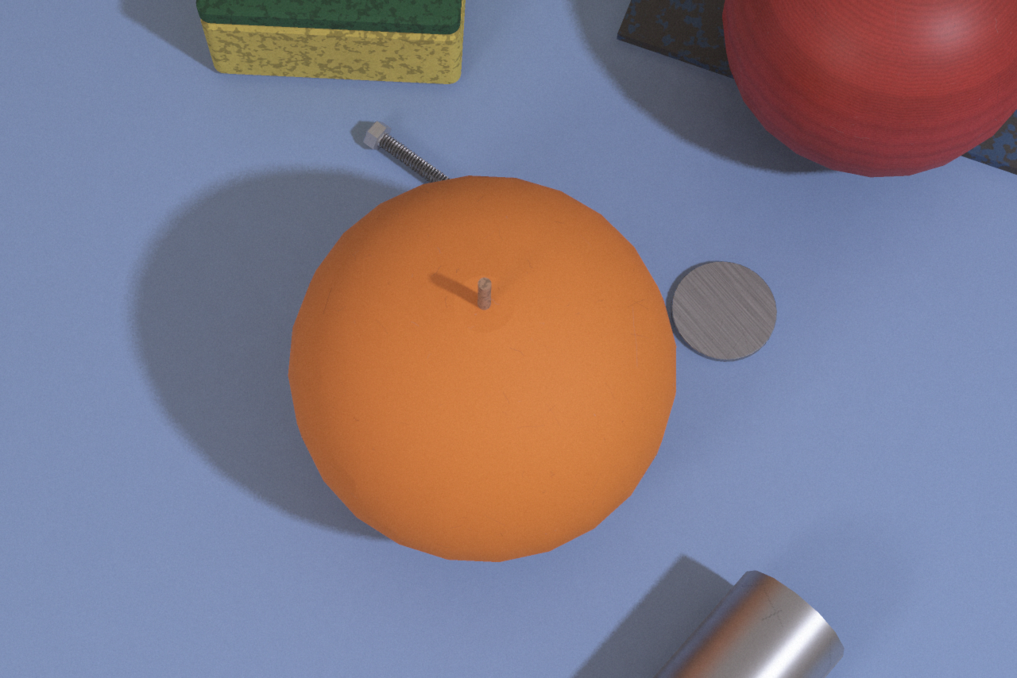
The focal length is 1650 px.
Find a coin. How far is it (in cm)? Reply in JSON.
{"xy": [724, 311], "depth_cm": 39.1}
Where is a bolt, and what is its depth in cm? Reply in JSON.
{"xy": [401, 152], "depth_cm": 40.1}
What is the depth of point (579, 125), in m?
0.410
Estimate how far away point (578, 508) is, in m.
0.325
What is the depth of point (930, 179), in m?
0.407
